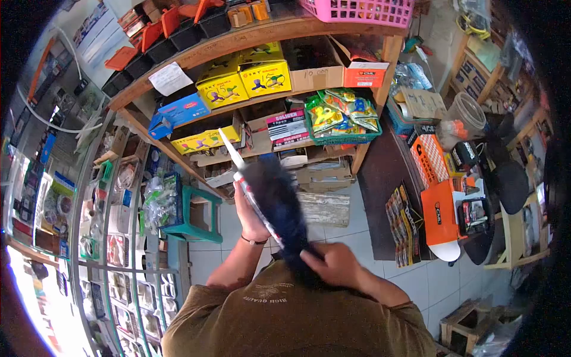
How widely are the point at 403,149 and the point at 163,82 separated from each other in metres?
0.90

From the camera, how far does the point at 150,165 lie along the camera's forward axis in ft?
4.00

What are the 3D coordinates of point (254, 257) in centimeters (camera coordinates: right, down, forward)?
(-4.8, 15.3, 34.5)

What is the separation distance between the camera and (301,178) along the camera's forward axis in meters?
1.20

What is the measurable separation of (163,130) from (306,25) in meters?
0.64

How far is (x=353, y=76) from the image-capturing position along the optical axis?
1.651 ft

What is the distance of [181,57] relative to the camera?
13.84 inches

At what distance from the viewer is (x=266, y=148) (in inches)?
32.63

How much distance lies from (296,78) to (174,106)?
0.43 meters

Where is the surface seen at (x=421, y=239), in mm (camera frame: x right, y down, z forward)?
(532, 215, 501)

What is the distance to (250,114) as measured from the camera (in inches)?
32.06

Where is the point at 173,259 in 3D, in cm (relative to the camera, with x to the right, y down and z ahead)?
(-81.6, 59.9, 115.4)

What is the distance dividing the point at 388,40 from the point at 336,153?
745 millimetres

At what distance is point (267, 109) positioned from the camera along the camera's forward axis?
2.875 feet

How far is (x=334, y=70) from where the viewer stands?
0.50 meters

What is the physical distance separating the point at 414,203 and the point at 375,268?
2.789 feet

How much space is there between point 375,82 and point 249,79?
0.44 m

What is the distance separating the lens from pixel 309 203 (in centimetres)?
114.4
